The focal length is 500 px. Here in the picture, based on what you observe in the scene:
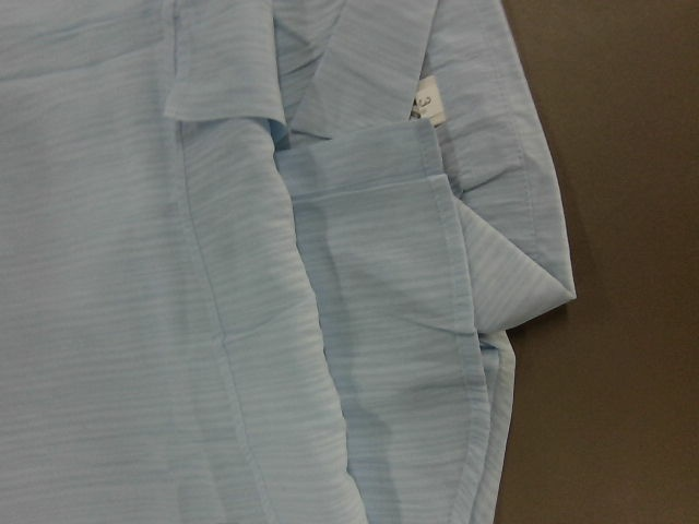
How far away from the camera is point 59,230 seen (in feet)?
1.003

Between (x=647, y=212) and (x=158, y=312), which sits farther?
(x=158, y=312)

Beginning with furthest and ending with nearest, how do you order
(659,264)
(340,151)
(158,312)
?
(158,312)
(340,151)
(659,264)

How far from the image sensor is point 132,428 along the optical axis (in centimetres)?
28.7

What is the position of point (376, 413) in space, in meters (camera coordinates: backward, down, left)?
(-0.252, 0.076, -0.013)

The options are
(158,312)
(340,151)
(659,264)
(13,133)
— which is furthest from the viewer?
(13,133)

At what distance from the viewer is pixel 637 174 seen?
0.753ft

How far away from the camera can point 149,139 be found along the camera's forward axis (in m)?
0.290

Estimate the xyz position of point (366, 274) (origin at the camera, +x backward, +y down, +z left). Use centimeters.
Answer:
(-25.6, 0.7, -0.8)

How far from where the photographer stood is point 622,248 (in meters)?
0.231

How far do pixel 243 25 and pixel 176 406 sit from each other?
0.693ft

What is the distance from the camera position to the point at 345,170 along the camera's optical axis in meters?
0.262

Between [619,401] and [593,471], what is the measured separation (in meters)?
0.035

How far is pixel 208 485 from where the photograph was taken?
0.275m

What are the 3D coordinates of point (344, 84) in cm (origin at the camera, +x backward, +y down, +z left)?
(-26.2, -9.1, 0.3)

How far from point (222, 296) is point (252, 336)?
0.029m

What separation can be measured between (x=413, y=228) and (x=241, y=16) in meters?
0.147

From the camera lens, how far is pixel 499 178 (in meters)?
0.243

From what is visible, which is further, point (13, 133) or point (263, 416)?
point (13, 133)

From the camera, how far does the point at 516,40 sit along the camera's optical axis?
0.244 meters

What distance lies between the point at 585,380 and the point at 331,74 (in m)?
0.196

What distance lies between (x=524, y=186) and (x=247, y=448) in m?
0.195

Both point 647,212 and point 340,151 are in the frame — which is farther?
point 340,151
